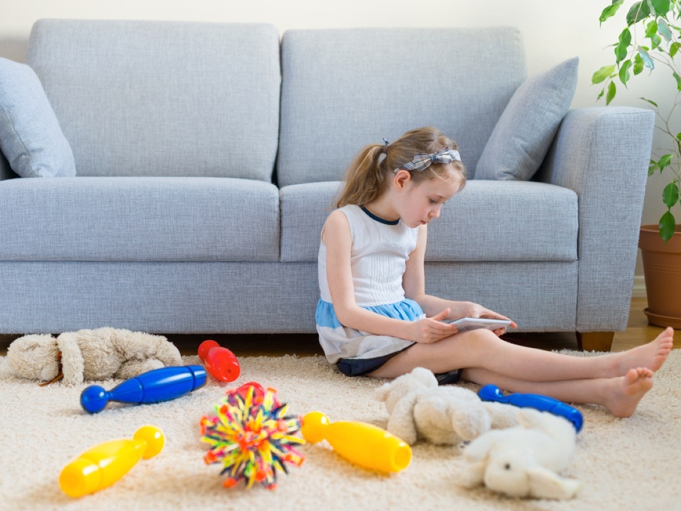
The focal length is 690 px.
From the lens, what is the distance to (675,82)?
107 inches

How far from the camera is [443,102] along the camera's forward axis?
2367mm

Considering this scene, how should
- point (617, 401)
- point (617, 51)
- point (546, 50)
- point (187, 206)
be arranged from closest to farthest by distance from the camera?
point (617, 401) < point (187, 206) < point (617, 51) < point (546, 50)

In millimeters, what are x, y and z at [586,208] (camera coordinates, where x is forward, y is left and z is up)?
(1799, -641, 123)

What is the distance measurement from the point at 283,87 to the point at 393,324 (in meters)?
1.26

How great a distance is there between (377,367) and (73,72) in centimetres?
156

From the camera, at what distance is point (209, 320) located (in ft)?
5.90

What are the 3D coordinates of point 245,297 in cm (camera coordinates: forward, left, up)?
(179, 25, -11)

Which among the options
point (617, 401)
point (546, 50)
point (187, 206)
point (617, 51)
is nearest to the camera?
point (617, 401)

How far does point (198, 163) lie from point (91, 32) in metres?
0.62

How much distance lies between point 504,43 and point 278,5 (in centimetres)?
87

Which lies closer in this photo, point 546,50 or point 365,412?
point 365,412

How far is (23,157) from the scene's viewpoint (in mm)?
2008

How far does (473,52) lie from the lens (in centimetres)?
242

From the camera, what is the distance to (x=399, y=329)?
147 cm

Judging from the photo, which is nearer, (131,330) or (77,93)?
(131,330)

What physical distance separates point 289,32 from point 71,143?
0.86m

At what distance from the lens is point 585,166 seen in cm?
180

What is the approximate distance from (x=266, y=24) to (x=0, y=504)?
198 centimetres

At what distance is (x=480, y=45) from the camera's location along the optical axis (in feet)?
7.99

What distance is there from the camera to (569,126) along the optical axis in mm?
1954

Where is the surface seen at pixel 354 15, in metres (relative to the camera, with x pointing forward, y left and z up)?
(2.67, -0.06, 0.92)

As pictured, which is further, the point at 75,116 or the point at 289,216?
the point at 75,116
